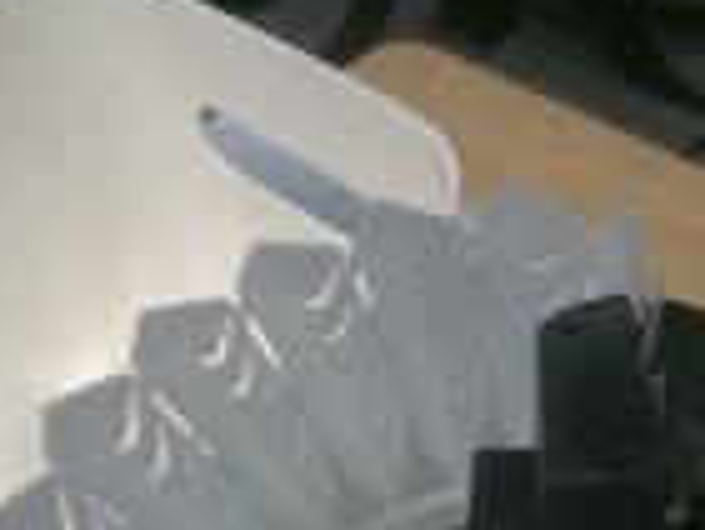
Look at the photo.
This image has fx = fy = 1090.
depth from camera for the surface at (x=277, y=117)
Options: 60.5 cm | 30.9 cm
30.9 cm
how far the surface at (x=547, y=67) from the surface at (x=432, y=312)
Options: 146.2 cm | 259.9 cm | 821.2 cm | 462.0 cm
146.2 cm
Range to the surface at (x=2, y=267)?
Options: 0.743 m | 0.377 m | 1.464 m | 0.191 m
0.377 m
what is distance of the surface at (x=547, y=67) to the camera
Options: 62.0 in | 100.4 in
62.0 in
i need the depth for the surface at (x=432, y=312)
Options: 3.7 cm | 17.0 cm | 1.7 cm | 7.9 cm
17.0 cm
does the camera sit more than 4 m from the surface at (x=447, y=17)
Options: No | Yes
No
